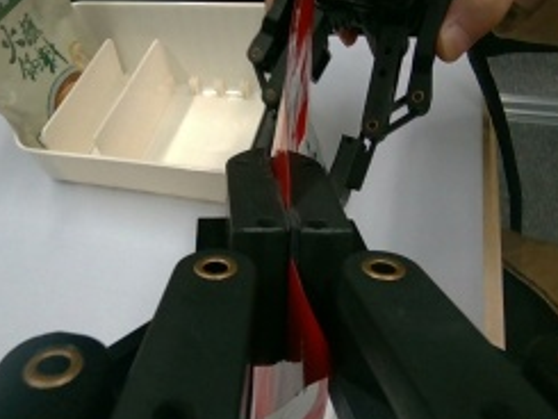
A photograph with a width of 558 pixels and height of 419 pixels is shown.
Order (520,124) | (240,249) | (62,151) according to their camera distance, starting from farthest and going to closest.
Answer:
(520,124) > (62,151) > (240,249)

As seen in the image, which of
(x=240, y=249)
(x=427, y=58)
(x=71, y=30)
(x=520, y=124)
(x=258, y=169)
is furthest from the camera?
(x=520, y=124)

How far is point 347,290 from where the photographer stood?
7.6 centimetres

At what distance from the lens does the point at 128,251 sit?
37.6cm

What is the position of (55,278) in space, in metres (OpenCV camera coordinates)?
(-0.172, 0.054, 0.366)

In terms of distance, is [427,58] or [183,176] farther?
[183,176]

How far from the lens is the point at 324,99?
1.491 feet

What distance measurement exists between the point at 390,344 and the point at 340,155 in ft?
0.566

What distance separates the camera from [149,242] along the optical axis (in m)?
0.380

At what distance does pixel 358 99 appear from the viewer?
450mm

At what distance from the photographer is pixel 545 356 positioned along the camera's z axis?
0.209 ft

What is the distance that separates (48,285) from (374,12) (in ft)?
0.973

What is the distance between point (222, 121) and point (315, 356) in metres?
0.382

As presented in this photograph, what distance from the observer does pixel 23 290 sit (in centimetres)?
36.3

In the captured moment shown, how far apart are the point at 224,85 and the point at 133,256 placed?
7.28 inches

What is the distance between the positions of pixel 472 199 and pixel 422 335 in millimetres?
338

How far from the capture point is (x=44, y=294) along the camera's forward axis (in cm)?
35.9

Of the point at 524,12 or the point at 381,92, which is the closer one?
the point at 381,92

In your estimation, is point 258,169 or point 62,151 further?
point 62,151

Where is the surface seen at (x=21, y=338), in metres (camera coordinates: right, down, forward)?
(-0.185, 0.093, 0.339)

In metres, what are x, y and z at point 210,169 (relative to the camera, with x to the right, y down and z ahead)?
(-0.049, -0.028, 0.347)

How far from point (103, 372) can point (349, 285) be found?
0.037 meters

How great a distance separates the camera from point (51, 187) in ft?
1.389
